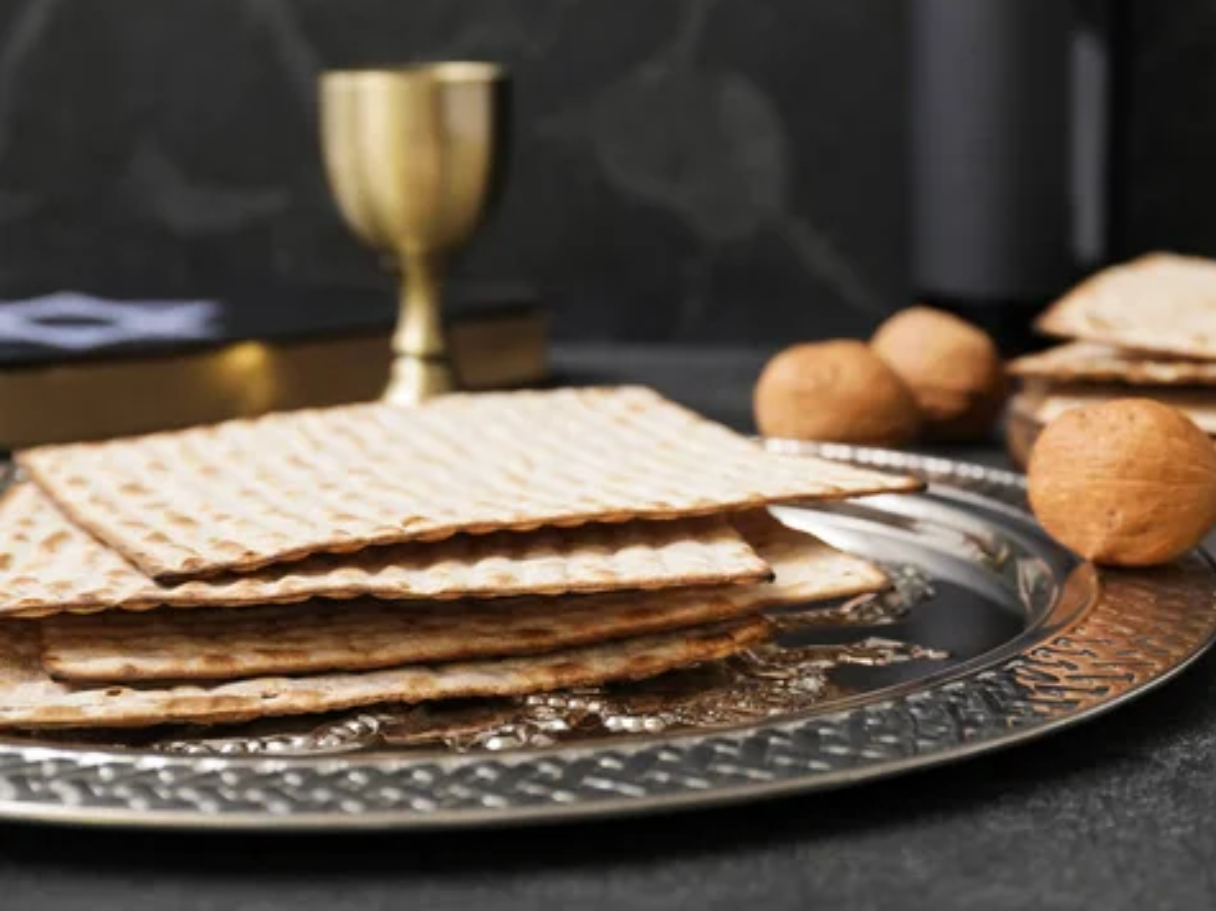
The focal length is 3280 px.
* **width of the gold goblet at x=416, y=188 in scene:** 1.9 inches.
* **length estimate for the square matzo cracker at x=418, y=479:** 7.5 inches.
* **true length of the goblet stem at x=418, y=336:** 1.7 inches.
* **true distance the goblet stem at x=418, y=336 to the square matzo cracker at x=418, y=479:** 9.5 inches.
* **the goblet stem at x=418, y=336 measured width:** 0.6 inches.
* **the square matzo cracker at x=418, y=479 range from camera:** 28.6 inches.
